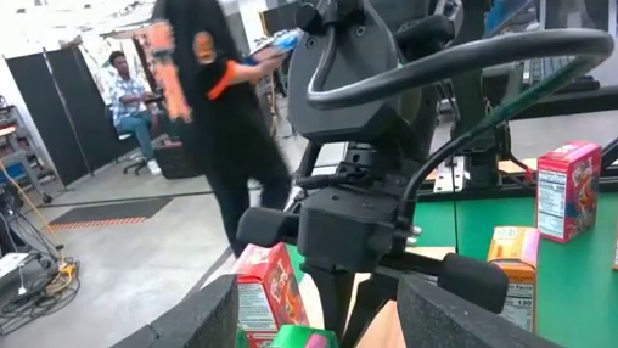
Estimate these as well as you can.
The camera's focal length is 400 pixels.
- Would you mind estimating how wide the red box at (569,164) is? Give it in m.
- Something like 0.09 m.
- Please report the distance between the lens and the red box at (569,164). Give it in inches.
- Somewhere near 20 in.
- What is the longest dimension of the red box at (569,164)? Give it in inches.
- I make the red box at (569,164) about 5 in.
